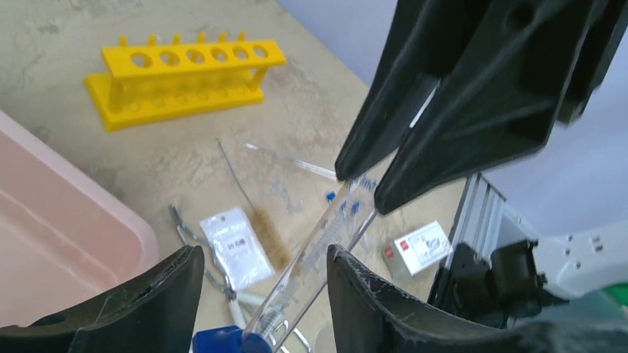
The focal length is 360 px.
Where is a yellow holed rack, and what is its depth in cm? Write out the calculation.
Pixel: (131, 94)
Edge pixels: (87, 89), (281, 52)
Span in pixels = √((281 − 87)² + (89 − 52)²) = 197 px
True span ≈ 24.8 cm
Depth = focal length × true span ÷ span in pixels = 360 × 24.8 ÷ 197 = 45.3 cm
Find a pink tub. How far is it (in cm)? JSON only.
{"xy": [36, 241], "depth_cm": 33.3}
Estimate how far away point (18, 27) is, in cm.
42.5
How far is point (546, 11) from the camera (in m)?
0.109
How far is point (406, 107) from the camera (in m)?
0.158
